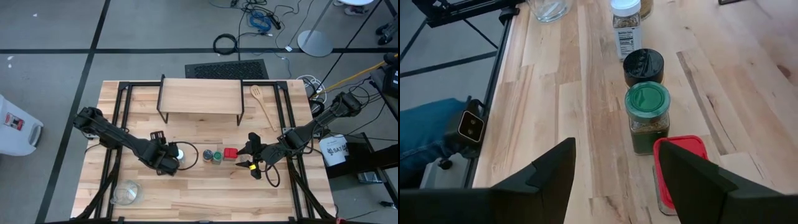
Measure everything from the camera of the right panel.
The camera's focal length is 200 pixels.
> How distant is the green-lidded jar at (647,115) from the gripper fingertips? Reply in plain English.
3.6 inches from the fingertips.
